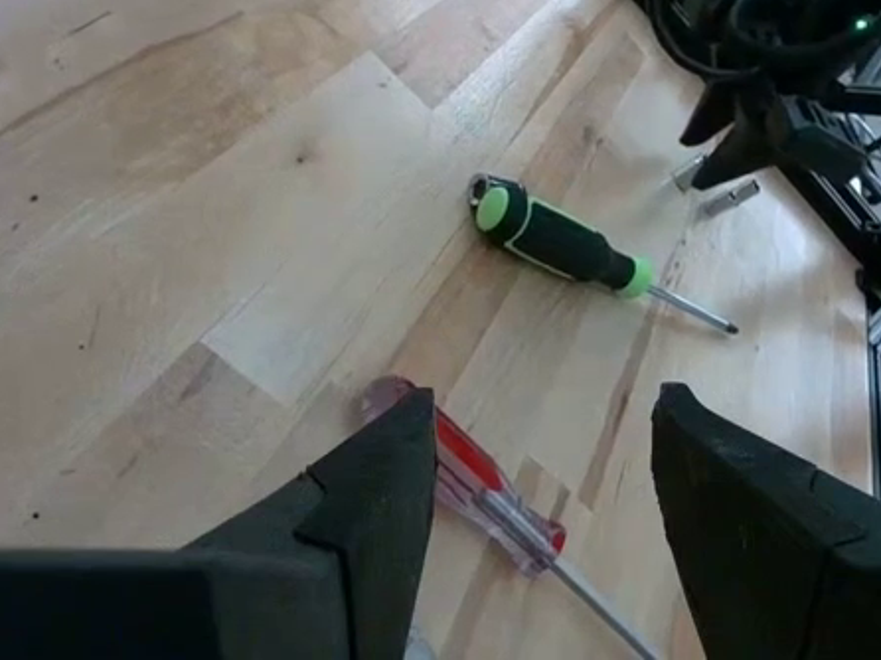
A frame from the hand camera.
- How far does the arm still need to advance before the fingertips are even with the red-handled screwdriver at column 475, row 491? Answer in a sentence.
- In the gripper's forward direction, the gap from the tips to the red-handled screwdriver at column 475, row 491 measures 10.3 centimetres.
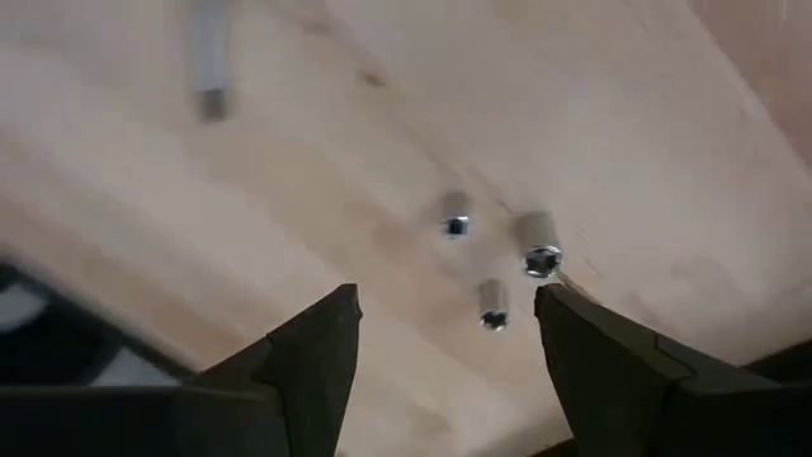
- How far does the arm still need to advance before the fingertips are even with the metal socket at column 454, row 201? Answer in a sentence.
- In the gripper's forward direction, the gap from the tips to the metal socket at column 454, row 201 measures 7.8 centimetres.
